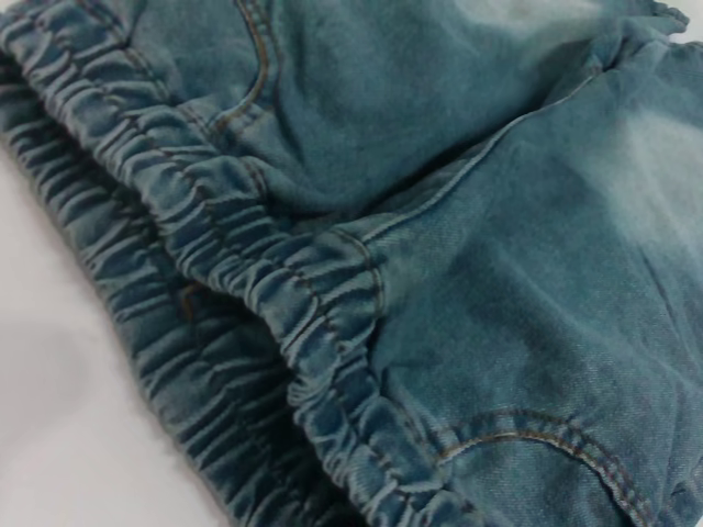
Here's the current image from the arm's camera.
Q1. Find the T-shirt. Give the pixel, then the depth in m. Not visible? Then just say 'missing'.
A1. missing

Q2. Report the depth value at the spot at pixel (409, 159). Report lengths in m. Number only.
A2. 0.260

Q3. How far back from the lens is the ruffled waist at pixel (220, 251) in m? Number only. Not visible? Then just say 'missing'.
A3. 0.191

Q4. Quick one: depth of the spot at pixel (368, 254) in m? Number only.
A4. 0.210

